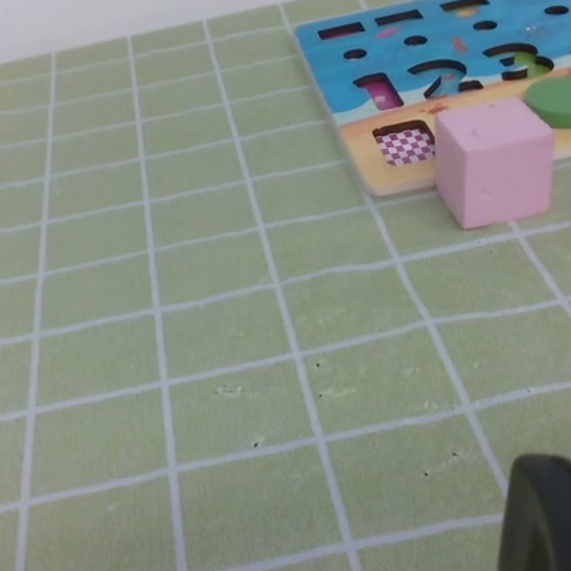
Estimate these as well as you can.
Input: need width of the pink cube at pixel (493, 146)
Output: My estimate is 5 cm.
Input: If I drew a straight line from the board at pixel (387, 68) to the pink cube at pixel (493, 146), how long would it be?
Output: Approximately 15 cm.
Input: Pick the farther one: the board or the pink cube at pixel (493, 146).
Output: My answer is the board.
